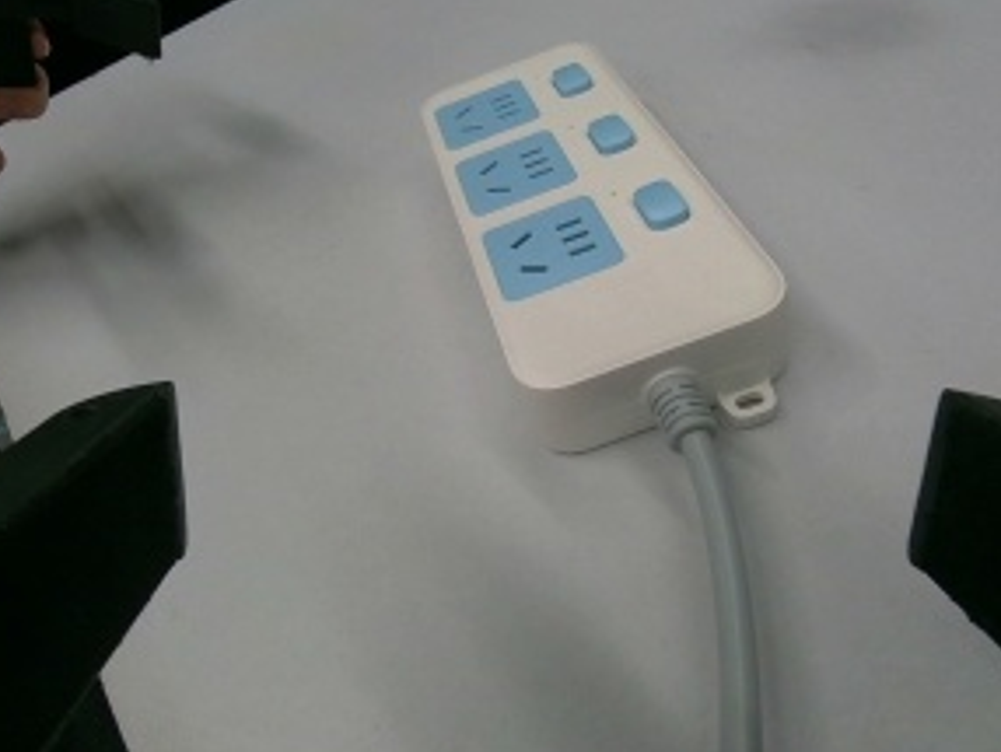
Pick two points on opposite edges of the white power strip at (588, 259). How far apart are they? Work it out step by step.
True size: about 6.9 cm
Edges: (484, 297), (727, 209)
Size in the image = sqrt((727 - 484)^2 + (297 - 209)^2) = 258 px
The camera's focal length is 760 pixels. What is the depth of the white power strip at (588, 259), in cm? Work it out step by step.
Distance = focal length * true size / size in the image = 760 * 6.9 / 258 = 20.3 cm
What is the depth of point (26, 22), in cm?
30.3
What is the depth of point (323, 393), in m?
0.243
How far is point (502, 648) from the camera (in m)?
0.170
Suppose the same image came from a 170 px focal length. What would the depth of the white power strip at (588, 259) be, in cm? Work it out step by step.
Distance = focal length * true size / size in the image = 170 * 6.9 / 258 = 4.5 cm
